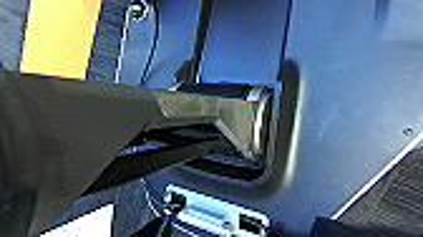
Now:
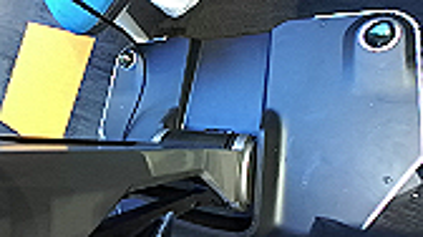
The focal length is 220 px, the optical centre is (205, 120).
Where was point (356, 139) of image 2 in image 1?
[380, 91]
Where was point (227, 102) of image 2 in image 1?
[243, 54]
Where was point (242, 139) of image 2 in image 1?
[258, 91]
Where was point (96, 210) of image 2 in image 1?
[117, 140]
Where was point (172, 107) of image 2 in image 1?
[186, 59]
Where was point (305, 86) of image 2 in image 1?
[330, 34]
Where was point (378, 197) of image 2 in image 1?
[396, 149]
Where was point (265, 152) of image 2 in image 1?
[281, 104]
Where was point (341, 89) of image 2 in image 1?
[369, 36]
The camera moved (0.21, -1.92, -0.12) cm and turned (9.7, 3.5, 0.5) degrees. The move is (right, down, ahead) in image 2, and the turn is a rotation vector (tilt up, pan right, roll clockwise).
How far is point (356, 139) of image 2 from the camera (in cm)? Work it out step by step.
Match in image 1: (380, 91)
Lens distortion: small
Corrected for the turn = (380, 91) rotated by (-9.7, -3.5, -0.5) degrees = (358, 127)
Parallax in y = 127 − 139 = -12 px
Pixels from centre = 127 − 120 = 7 px
Depth = (focal length × move down − pixels from centre × move ahead) / parallax = (220 × (-1.92) − 7 × (-0.12)) / (-12) = (-422.4 − (-0.84)) / (-12) = -421.56 / (-12) = 35.1 cm
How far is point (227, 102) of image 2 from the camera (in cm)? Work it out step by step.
Match in image 1: (243, 54)
Lens distortion: small
Corrected for the turn = (243, 54) rotated by (-9.7, -3.5, -0.5) degrees = (228, 93)
Parallax in y = 93 − 102 = -9 px, too small to triangulate
Depth by eye ≈ 48.2 cm
